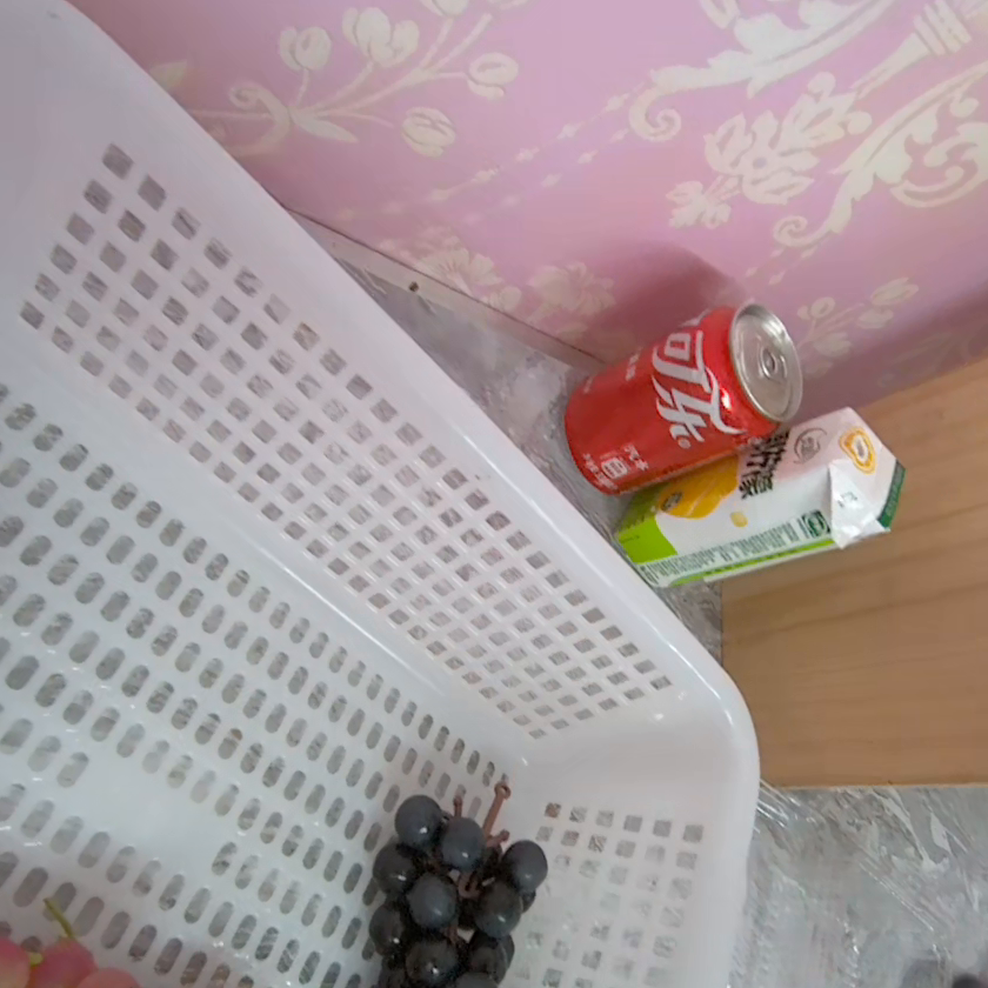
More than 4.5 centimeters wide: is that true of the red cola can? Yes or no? Yes
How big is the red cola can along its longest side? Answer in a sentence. The length of the red cola can is about 12.1 centimeters.
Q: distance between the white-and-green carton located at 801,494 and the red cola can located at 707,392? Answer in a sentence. A straight line from the white-and-green carton located at 801,494 to the red cola can located at 707,392 would be 6.2 centimeters long.
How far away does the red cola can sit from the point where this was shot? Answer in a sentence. The red cola can is at a depth of 36.1 centimeters.
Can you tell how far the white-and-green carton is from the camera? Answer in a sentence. Relative to the camera, the white-and-green carton sits at a depth of 36.7 centimeters.
